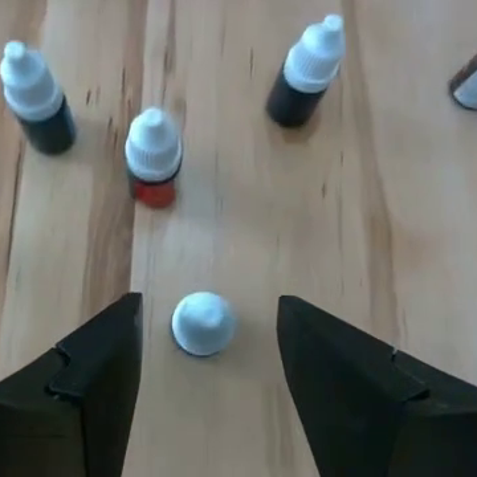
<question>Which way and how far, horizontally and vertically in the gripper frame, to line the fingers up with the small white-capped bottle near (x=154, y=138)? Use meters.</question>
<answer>Left by 0.018 m and up by 0.041 m.</answer>
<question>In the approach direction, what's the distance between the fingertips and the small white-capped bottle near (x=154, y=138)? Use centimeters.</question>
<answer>3.0 cm.</answer>
